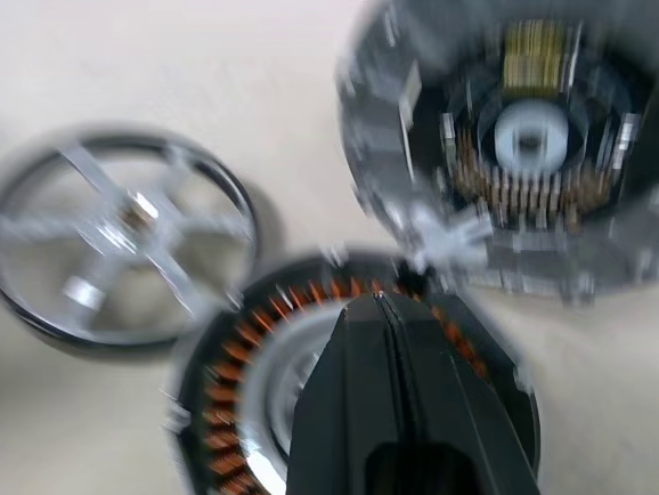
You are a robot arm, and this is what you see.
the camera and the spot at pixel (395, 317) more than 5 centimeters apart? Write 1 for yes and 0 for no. 1
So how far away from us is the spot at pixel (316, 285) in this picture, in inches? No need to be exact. ~6 inches
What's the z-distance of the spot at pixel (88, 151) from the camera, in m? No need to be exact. ~0.16 meters
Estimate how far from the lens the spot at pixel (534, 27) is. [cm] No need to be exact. ~9 centimeters
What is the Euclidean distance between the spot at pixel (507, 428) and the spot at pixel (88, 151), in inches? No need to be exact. ~6 inches
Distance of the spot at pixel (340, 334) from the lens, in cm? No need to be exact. ~8 centimeters
